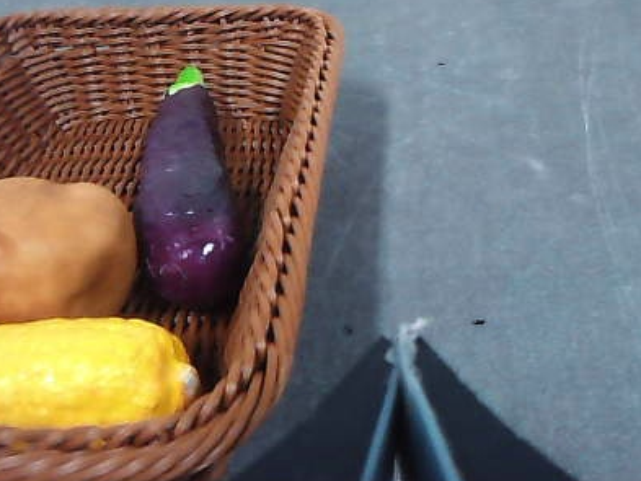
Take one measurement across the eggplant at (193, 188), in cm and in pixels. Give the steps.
Actual span ≈ 3.5 cm
Edges: (134, 202), (226, 181)
Span in pixels = sqrt((226 - 134)^2 + (202 - 181)^2) = 94 px
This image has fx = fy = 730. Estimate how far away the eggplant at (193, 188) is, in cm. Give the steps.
Distance = focal length * actual span / span in pixels = 730 * 3.5 / 94 = 27.2 cm
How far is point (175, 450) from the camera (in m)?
0.172
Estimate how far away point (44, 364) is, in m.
0.210
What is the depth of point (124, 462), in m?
0.169
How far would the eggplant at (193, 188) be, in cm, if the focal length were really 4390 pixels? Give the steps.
Distance = focal length * actual span / span in pixels = 4390 * 3.5 / 94 = 163.5 cm
